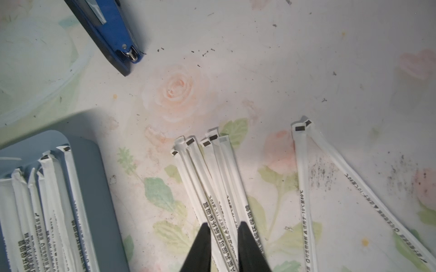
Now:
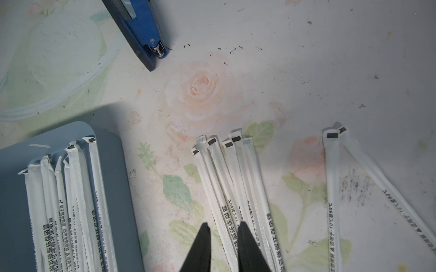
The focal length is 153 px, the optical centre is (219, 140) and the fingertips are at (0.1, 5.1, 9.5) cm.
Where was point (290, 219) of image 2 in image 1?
[267, 209]
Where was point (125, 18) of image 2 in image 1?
[94, 23]
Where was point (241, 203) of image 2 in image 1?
[221, 198]
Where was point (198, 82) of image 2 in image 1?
[174, 85]
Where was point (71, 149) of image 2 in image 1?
[45, 159]
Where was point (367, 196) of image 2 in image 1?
[333, 181]
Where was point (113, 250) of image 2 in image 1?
[96, 258]
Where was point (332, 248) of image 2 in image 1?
[305, 231]
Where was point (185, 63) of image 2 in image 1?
[160, 67]
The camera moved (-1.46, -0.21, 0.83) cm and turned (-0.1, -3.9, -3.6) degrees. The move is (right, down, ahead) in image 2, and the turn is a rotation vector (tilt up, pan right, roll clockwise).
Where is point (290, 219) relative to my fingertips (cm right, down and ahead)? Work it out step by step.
In image 1: (267, 209)
Lens distortion: small
With the camera's turn undone = (267, 209) rotated by (0.1, 3.9, 3.6) degrees = (274, 214)
Disparity in x = 274 - 290 = -16 px
Pixels from centre = 274 - 219 = 55 px
Depth = (focal length * move right - pixels from centre * move ahead) / disparity = (153 * (-1.46) - 55 * 0.83) / (-16) = (-223.38 - 45.65) / (-16) = -269.03 / (-16) = 16.8 cm
Right of the camera: about 7.8 cm
Down from the camera: about 8.1 cm
From the fingertips = (right, down, depth) - fingertips = (7.8, 8.1, 16.8) - (0.1, 5.1, 9.5) = (7.7, 3.0, 7.3) cm
Between the fingers? no
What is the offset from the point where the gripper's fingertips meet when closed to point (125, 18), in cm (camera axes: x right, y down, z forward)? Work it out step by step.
In image 1: (94, 23)
Lens distortion: small
With the camera's turn undone = (94, 23) rotated by (0.1, 3.9, 3.6) degrees = (117, 21)
Disparity in x = 117 - 125 = -8 px, too small to triangulate
Estimated depth: about 19.0 cm
Right of the camera: about -11.7 cm
Down from the camera: about -14.2 cm
From the fingertips = (right, down, depth) - fingertips = (-11.7, -14.2, 19.0) - (0.1, 5.1, 9.5) = (-11.8, -19.3, 9.5) cm
Between the fingers? no
